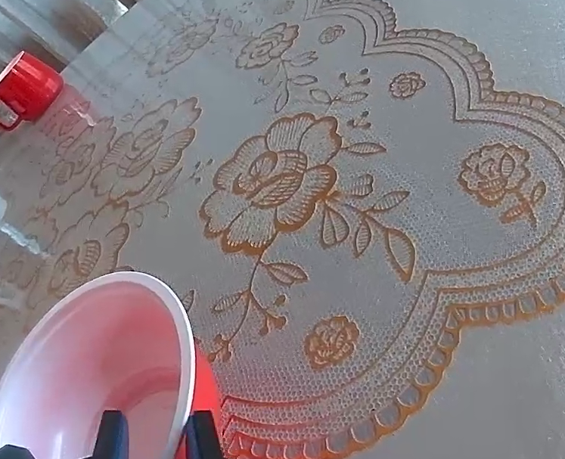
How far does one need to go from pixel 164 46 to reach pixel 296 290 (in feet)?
1.234

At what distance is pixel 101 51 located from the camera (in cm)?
62.3

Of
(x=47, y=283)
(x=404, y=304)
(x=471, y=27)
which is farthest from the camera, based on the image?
(x=47, y=283)

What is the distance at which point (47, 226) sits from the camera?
0.372 meters

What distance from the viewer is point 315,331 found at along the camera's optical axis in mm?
178

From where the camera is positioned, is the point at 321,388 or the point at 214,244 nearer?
the point at 321,388

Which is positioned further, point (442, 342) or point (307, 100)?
point (307, 100)

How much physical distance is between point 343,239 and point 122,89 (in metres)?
0.358

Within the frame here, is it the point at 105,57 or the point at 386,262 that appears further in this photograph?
the point at 105,57

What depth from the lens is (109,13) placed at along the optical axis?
1561 mm

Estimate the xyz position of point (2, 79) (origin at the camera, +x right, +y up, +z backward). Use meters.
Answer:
(-0.386, 0.236, -0.565)

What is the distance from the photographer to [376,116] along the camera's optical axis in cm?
23.2

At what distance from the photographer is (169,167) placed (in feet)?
1.015

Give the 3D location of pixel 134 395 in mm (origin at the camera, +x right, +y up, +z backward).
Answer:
(-59, -68, -173)

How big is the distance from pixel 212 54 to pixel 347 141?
0.206 meters

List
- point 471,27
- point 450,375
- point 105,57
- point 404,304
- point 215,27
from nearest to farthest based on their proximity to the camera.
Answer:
point 450,375
point 404,304
point 471,27
point 215,27
point 105,57

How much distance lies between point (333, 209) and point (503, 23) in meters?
0.153

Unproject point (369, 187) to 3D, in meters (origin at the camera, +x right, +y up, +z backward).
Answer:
(0.040, 0.019, -0.208)

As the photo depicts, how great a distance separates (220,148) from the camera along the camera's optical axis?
28.9cm

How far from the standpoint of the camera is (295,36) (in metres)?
0.325

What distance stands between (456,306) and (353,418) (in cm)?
5.3

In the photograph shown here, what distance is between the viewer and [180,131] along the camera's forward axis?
33.2 cm

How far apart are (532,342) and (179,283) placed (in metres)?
0.170
